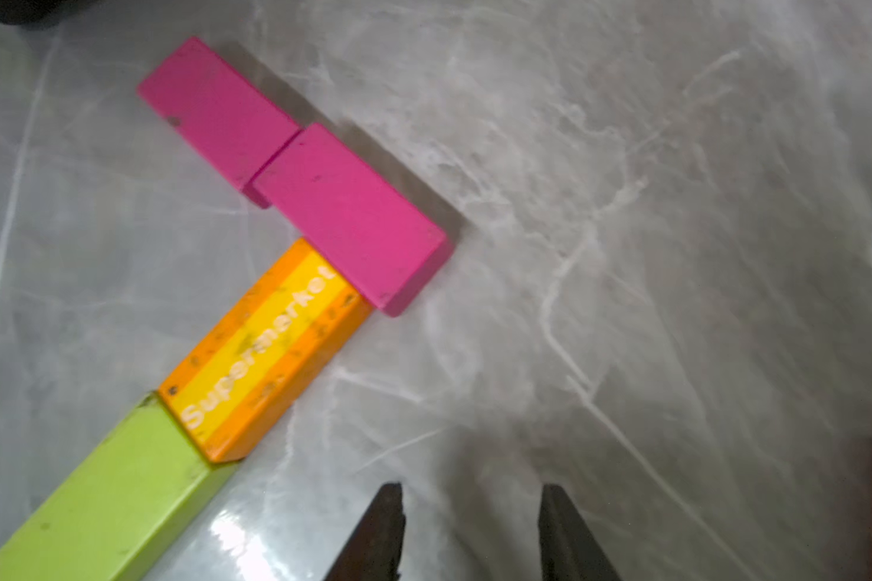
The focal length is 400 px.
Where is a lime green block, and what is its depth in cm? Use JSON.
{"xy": [102, 528], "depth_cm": 10.5}
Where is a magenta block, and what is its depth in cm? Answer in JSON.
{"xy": [196, 91], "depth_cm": 13.8}
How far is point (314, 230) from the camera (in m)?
0.12
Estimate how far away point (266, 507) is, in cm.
11.7
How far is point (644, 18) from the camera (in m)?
0.15
